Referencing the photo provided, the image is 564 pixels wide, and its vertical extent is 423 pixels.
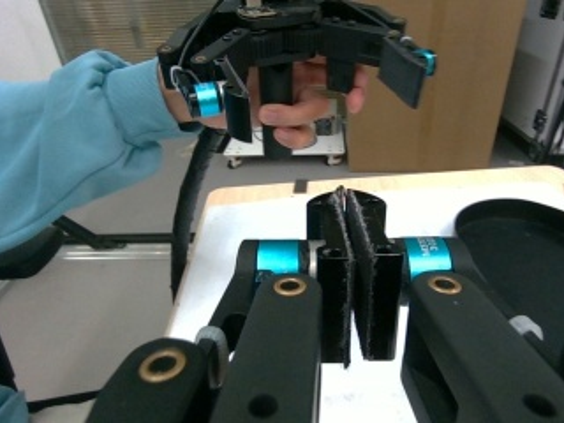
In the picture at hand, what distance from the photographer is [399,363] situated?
1.032ft

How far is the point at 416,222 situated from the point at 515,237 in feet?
0.376

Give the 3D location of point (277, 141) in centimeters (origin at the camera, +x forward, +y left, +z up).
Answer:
(28.2, 0.3, 5.1)

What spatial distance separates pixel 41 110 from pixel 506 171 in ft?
2.109

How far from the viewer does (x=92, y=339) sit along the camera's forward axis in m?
1.450

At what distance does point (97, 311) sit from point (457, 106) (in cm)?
185.4

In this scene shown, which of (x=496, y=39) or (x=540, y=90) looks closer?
(x=496, y=39)

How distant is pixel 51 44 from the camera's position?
2.546 metres

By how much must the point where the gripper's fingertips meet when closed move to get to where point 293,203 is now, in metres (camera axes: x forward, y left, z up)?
(0.442, -0.002, 0.018)

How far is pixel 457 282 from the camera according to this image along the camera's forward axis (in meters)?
0.067

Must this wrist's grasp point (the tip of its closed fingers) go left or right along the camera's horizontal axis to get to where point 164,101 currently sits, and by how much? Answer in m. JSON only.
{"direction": "left", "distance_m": 0.101}

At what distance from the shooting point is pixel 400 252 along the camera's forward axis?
77 mm

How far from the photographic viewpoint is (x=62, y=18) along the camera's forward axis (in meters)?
2.511

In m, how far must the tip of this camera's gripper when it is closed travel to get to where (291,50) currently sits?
0.156

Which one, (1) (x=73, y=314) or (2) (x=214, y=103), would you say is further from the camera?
(1) (x=73, y=314)

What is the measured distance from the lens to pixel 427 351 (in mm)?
67

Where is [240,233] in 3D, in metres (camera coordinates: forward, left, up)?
(0.505, 0.053, -0.029)

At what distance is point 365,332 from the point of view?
84 millimetres

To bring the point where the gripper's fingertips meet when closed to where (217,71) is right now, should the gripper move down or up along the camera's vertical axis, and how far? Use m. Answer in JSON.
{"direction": "up", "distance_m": 0.075}

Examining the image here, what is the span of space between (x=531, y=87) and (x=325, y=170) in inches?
46.30

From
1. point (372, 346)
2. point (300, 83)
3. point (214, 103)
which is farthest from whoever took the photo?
point (300, 83)

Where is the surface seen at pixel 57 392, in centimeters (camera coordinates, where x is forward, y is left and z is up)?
(127.7, 72.7, -58.7)

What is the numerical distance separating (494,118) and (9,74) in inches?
108.98

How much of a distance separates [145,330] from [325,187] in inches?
44.76

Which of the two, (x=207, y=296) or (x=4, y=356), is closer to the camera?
(x=207, y=296)

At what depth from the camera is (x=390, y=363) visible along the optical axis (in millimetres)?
315

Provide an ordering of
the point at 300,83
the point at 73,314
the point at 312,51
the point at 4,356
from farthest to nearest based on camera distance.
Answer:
the point at 73,314
the point at 4,356
the point at 300,83
the point at 312,51
